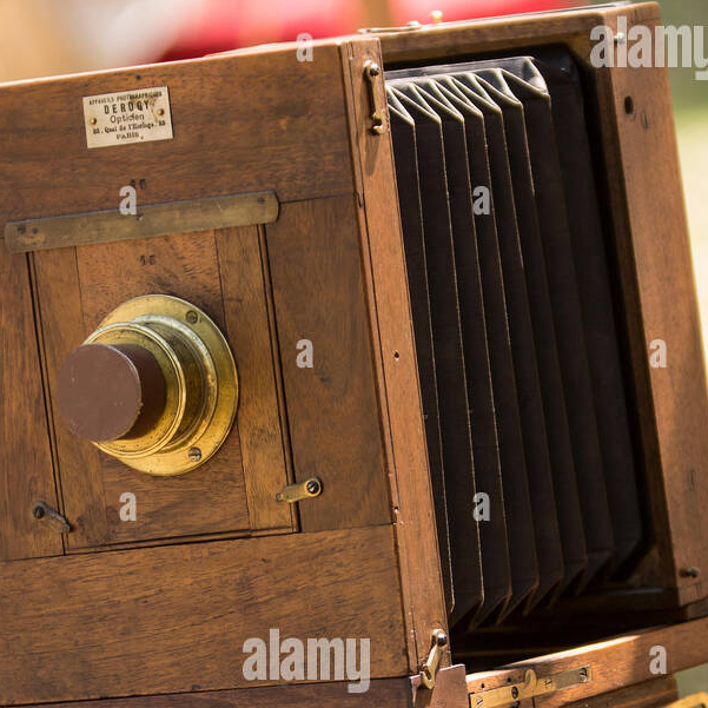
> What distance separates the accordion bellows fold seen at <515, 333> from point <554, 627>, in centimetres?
17.1 centimetres
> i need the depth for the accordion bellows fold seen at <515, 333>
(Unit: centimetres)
165.0 centimetres
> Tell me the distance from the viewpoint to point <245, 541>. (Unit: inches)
58.4 inches
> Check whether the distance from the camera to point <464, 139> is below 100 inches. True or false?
true
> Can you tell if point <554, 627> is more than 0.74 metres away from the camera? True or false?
true
